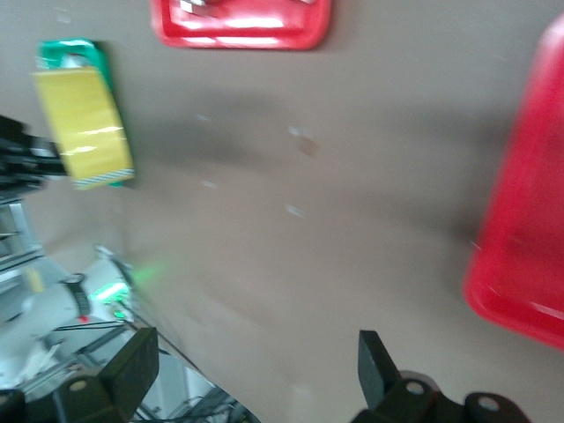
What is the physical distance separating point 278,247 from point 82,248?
36.41 inches

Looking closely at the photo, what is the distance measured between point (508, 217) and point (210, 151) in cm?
48.6

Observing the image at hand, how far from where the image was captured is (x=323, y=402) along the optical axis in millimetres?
693

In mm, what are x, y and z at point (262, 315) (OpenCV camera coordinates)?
(-46, 216, 716)

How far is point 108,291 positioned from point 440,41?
1057 mm

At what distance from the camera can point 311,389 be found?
0.703m

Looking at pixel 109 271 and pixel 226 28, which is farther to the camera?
pixel 109 271

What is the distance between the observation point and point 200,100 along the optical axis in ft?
2.012

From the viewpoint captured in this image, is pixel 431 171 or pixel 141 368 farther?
pixel 431 171

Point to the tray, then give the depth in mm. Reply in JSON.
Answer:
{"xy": [530, 229], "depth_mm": 375}

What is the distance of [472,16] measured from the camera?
344 millimetres

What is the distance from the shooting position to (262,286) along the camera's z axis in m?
0.684

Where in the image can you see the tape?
(84, 128)

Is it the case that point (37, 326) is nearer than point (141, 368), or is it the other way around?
point (141, 368)

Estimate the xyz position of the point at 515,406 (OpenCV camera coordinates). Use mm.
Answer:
(66, 55, 96)

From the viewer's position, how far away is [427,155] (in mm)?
415

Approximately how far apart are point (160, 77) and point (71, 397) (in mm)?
664

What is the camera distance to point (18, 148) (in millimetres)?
369

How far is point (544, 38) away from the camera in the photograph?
0.318m
